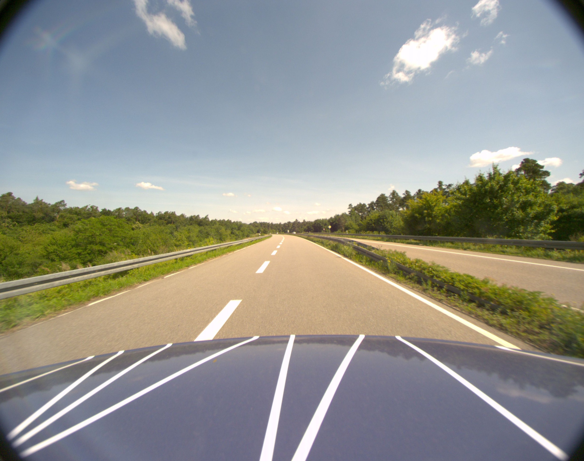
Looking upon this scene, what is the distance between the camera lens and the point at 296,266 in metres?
9.57

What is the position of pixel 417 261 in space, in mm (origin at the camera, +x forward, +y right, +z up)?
(9584, 5795, -1354)

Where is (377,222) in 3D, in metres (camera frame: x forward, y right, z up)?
(62.97, 25.89, 3.15)

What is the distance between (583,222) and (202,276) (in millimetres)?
41757

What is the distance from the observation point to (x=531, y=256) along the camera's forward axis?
8993 mm

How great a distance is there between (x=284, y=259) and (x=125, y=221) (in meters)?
41.6

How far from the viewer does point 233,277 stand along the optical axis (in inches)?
308

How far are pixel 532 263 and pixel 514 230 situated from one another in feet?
24.8

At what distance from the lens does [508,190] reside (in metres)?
13.1

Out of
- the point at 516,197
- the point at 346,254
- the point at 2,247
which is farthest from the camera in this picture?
the point at 2,247

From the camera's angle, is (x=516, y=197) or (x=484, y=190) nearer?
(x=516, y=197)

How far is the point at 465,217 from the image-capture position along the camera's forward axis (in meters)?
16.0

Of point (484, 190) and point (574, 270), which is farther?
point (484, 190)

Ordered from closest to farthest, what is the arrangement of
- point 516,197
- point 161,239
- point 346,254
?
point 346,254
point 516,197
point 161,239

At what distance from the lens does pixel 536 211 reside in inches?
510

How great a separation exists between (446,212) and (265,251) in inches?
752

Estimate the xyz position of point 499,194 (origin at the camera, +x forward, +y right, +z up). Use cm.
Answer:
(1430, 1437, 265)

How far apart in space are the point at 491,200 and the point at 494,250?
17.4 feet

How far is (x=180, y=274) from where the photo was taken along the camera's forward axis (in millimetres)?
8753

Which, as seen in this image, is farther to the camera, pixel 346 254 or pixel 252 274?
pixel 346 254

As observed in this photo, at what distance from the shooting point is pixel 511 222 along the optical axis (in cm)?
1366

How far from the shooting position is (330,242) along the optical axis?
19.4 metres

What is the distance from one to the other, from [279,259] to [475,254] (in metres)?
10.9
